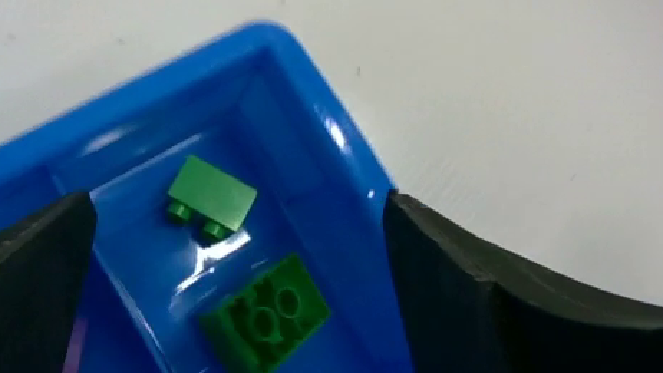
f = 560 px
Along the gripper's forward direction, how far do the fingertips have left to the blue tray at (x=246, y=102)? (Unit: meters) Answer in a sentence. Depth-wise, along the approach, the blue tray at (x=246, y=102) lies in front of the fingers by 0.081 meters.
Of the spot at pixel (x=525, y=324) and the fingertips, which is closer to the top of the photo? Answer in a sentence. The fingertips are closer to the top edge than the spot at pixel (x=525, y=324).
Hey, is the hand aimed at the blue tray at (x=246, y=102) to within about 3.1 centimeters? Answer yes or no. no
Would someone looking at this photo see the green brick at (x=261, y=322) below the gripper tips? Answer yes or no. Yes.
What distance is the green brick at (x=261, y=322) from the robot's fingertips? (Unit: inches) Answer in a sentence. Right now, the green brick at (x=261, y=322) is 3.6 inches from the gripper tips.
